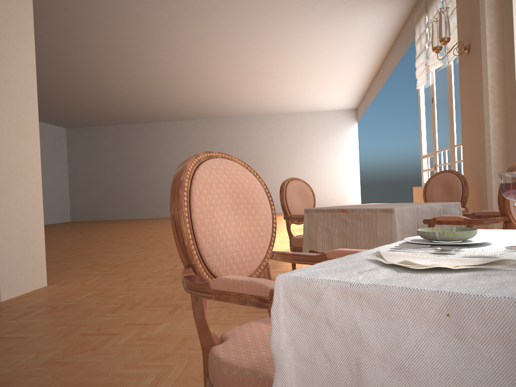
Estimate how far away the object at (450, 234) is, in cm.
92.6
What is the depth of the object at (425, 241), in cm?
92.5
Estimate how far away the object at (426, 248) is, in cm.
83.6
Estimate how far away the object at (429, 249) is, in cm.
81.5
